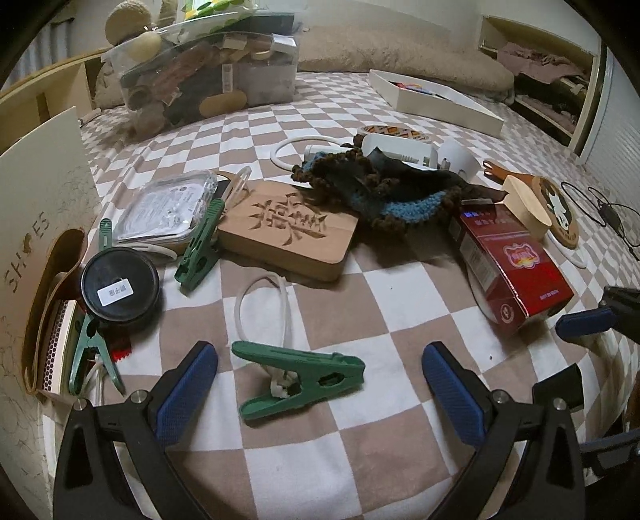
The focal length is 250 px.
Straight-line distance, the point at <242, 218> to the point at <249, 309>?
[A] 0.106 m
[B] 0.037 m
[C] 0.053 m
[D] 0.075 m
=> [C]
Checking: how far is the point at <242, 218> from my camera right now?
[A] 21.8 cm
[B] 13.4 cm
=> [B]
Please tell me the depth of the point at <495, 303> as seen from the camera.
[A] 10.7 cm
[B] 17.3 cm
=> [A]
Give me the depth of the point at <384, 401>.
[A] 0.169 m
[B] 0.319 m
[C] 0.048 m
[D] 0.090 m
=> [D]
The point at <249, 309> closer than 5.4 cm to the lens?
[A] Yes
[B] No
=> [B]
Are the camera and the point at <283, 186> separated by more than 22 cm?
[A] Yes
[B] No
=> [B]
